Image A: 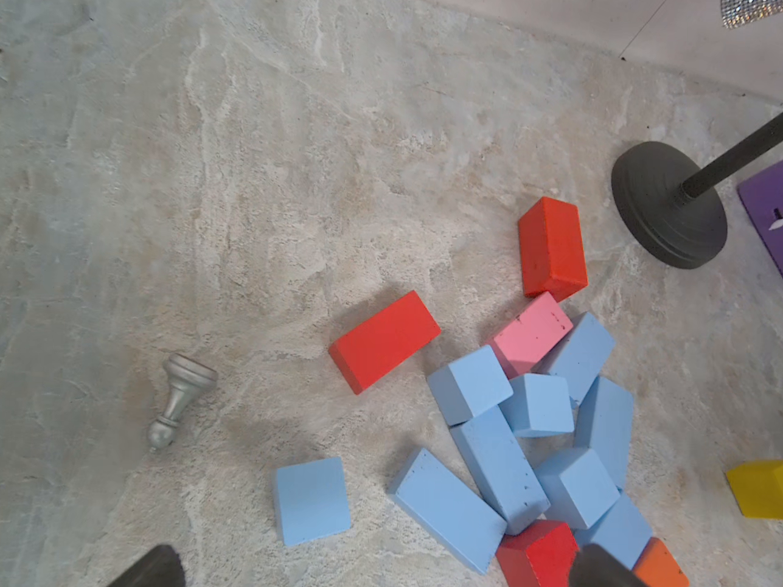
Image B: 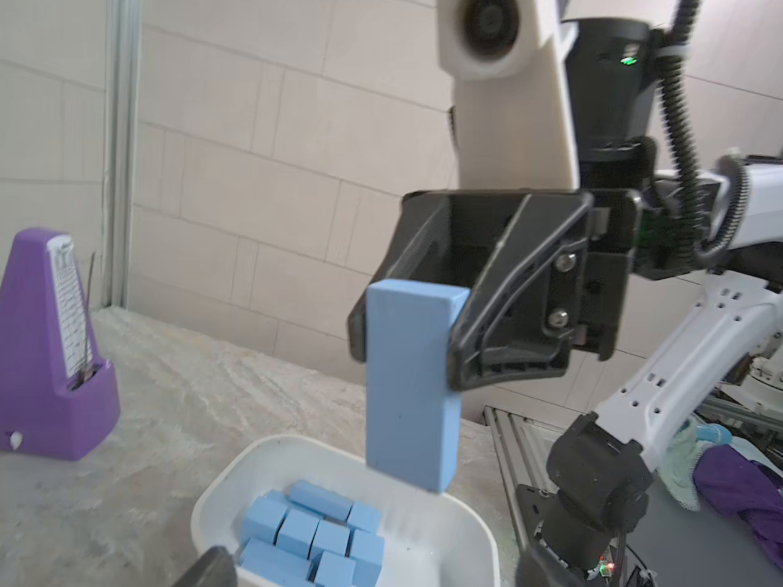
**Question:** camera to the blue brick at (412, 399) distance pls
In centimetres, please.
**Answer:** 13 centimetres.

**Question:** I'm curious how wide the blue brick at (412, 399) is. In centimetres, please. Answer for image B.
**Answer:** 3 centimetres.

